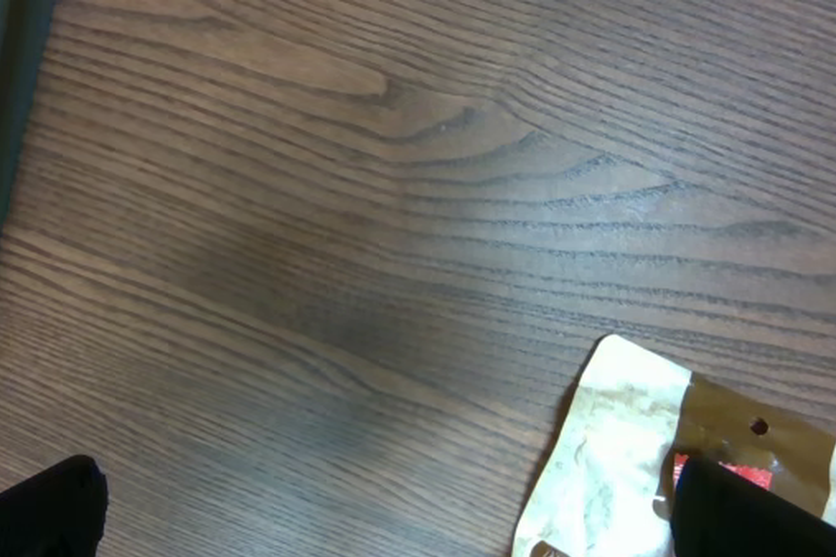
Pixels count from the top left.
| fingertips to the beige pouch (cm) | 19.1 |
